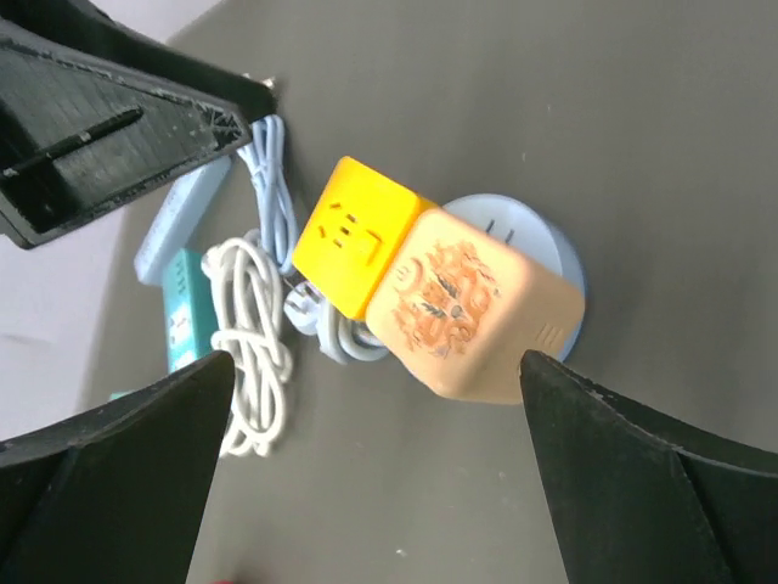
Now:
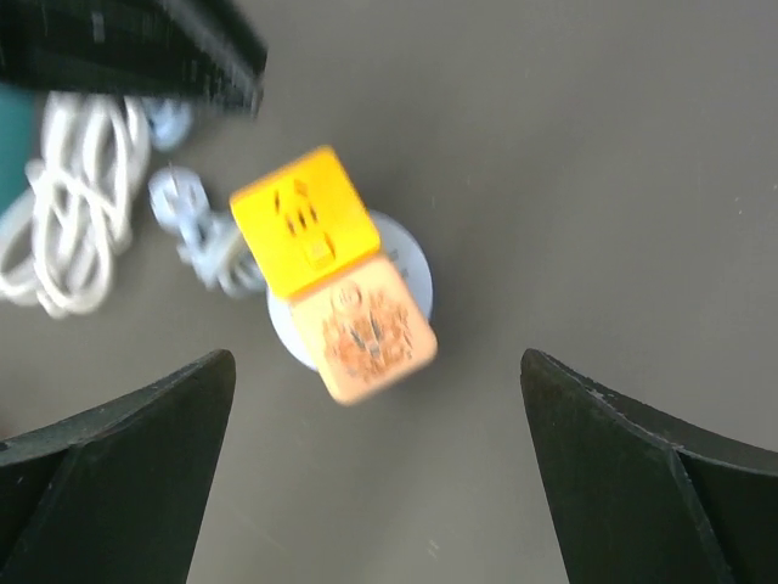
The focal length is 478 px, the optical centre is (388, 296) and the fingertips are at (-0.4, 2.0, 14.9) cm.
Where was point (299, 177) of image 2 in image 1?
[332, 198]
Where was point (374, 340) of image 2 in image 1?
[452, 301]
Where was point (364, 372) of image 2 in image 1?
[455, 344]
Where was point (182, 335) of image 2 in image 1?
[356, 429]
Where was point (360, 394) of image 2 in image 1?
[461, 373]
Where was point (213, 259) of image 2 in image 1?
[323, 328]
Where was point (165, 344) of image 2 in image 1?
[346, 445]
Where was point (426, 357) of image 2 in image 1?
[518, 284]
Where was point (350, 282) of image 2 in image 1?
[405, 257]
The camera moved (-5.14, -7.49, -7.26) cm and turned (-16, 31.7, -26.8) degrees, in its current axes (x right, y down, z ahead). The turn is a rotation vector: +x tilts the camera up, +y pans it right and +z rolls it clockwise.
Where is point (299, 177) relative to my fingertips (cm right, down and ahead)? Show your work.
In image 1: (332, 198)
Lens distortion: small
Without the rotation = (332, 198) rotated by (16, -31.7, 26.8) degrees = (109, -94)
Shift in y = -94 - 177 = -271 px
Pixels from centre = -94 - 296 = -390 px
Depth = (focal length * move down - pixels from centre * move ahead) / shift = (478 * (-7.49) - (-390) * (-7.26)) / (-271) = (-3580.22 - 2831.4) / (-271) = -6411.62 / (-271) = 23.7 cm
Right of the camera = (x - centre x) * depth / focal length = (299 - 388) * 23.7 / 478 = -4.4 cm
Down from the camera = (y - centre y) * depth / focal length = (177 - 296) * 23.7 / 478 = -5.9 cm
Offset = (right, down, depth) - fingertips = (-4.4, -5.9, 23.7) - (-0.4, 2.0, 14.9) = (-4.0, -7.9, 8.8) cm
Is that point where the fingertips would close? no
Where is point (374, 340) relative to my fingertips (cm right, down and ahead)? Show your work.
In image 1: (452, 301)
Lens distortion: small
Without the rotation = (452, 301) rotated by (16, -31.7, 26.8) degrees = (205, 125)
Shift in y = 125 - 340 = -215 px
Pixels from centre = 125 - 296 = -171 px
Depth = (focal length * move down - pixels from centre * move ahead) / shift = (478 * (-7.49) - (-171) * (-7.26)) / (-215) = (-3580.22 - 1241.46) / (-215) = -4821.68 / (-215) = 22.4 cm
Right of the camera = (x - centre x) * depth / focal length = (374 - 388) * 22.4 / 478 = -0.7 cm
Down from the camera = (y - centre y) * depth / focal length = (340 - 296) * 22.4 / 478 = 2.1 cm
Offset = (right, down, depth) - fingertips = (-0.7, 2.1, 22.4) - (-0.4, 2.0, 14.9) = (-0.3, 0.1, 7.5) cm
Is that point where the fingertips would close? no
